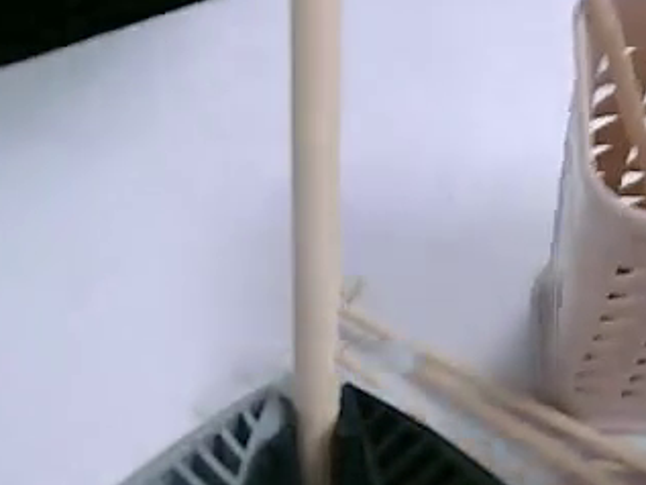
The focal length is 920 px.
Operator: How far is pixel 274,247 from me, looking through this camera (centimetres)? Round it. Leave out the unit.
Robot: 39
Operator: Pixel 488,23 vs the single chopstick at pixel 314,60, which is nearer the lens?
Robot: single chopstick at pixel 314,60
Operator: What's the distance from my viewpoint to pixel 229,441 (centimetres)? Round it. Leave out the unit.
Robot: 12
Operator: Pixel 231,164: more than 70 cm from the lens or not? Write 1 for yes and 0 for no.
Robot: 0
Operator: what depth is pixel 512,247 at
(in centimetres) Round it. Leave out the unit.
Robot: 37
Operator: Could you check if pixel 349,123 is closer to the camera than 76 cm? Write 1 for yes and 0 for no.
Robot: 1
